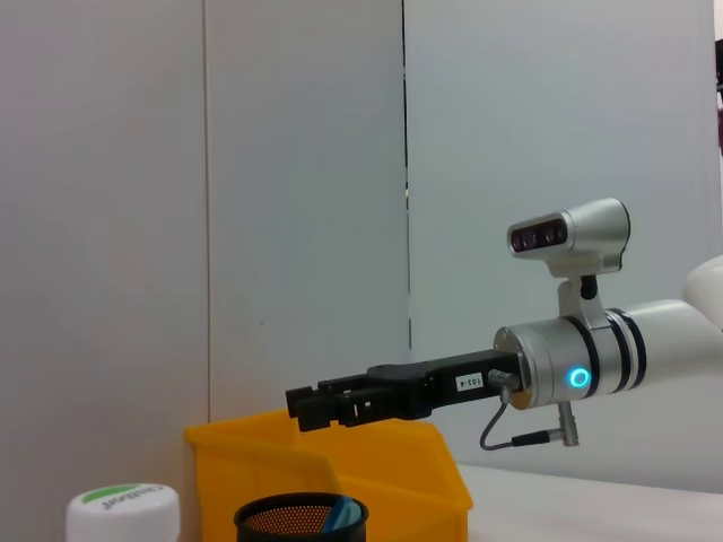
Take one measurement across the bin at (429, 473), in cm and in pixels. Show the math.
Real span ~ 23.3 cm
Opposite edges: (197, 476), (460, 476)
Span in pixels = 460 - 197 = 263 px
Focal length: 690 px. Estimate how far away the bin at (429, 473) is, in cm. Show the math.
Distance = focal length * real span / span in pixels = 690 * 23.3 / 263 = 61.1 cm
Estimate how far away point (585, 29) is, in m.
0.891
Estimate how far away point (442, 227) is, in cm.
98.0
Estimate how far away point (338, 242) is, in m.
0.847
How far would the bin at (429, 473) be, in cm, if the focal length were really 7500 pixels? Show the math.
Distance = focal length * real span / span in pixels = 7500 * 23.3 / 263 = 664.4 cm
